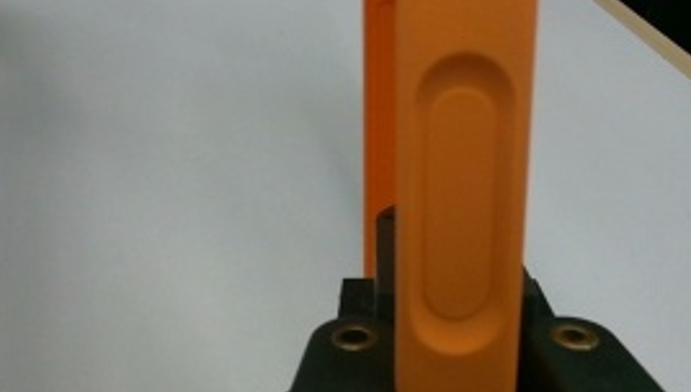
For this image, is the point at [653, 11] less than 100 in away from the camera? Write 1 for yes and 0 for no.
1

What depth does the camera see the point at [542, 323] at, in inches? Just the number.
3.0

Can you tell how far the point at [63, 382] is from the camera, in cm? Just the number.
17.1

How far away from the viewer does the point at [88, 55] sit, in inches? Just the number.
11.8

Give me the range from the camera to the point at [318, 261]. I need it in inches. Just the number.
8.9

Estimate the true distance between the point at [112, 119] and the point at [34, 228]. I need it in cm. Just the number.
7.1

